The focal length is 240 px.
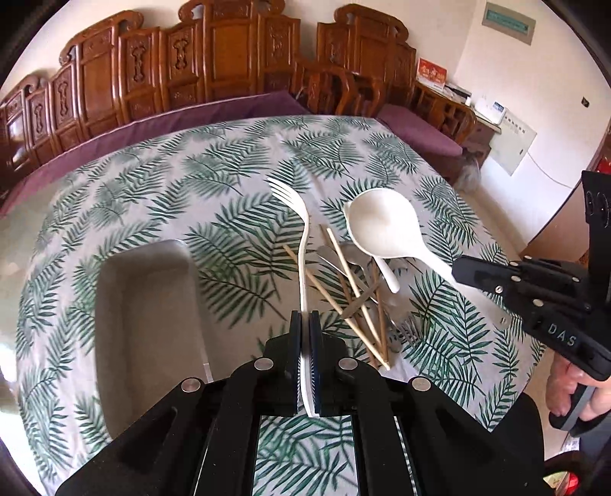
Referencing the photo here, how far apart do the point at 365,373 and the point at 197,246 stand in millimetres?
275

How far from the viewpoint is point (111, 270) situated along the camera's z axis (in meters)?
0.20

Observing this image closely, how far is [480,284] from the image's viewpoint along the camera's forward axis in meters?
0.12

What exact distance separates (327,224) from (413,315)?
0.17 metres

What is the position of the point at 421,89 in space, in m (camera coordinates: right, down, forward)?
(0.739, -1.087, 1.069)

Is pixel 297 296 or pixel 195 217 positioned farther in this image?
pixel 195 217

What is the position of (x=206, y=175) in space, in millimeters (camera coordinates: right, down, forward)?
(-176, -150, 373)

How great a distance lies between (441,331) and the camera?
0.858ft

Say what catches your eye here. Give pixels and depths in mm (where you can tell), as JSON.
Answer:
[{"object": "leaf-print tablecloth", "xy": [172, 190], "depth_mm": 343}, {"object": "spoon", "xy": [382, 223]}, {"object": "clear tray", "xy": [145, 324]}, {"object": "white plastic fork", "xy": [296, 205]}]

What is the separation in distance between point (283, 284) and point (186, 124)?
836 millimetres

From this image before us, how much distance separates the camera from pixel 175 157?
1.318ft

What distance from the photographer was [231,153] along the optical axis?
0.42 metres

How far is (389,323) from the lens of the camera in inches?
10.28

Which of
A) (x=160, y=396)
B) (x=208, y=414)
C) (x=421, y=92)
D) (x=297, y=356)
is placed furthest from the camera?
(x=421, y=92)

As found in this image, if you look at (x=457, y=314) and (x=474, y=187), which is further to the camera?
(x=474, y=187)

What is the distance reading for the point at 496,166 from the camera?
121.6cm

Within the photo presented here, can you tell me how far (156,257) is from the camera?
0.23 meters

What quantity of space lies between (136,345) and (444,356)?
0.37m
